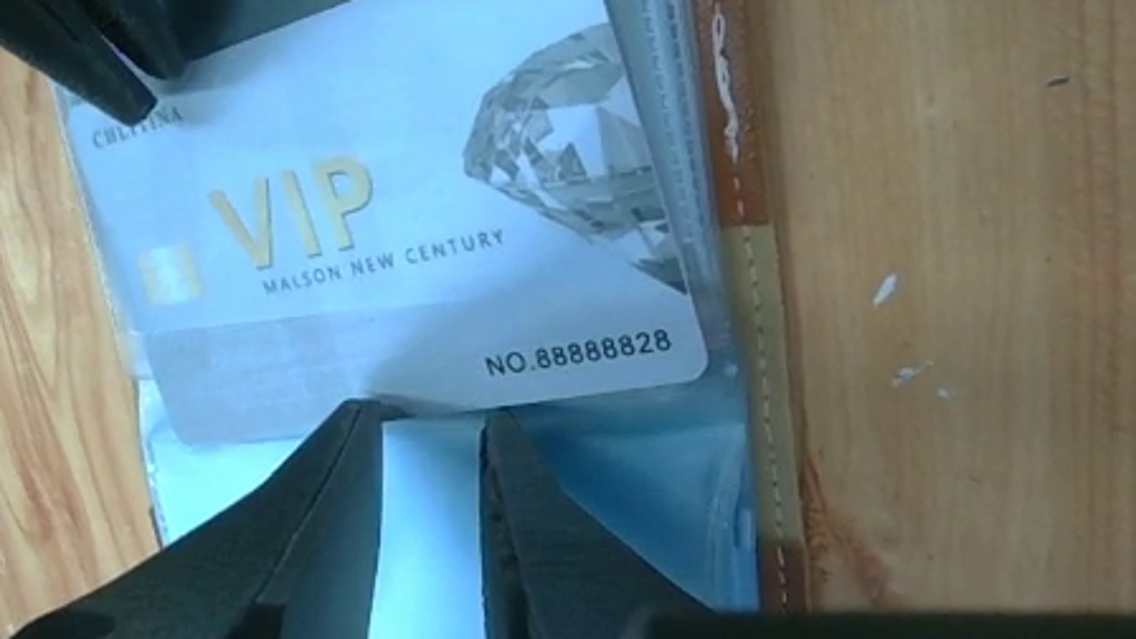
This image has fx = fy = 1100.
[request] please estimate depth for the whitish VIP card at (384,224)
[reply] 13.9 centimeters
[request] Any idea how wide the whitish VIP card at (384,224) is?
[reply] 5.3 centimeters
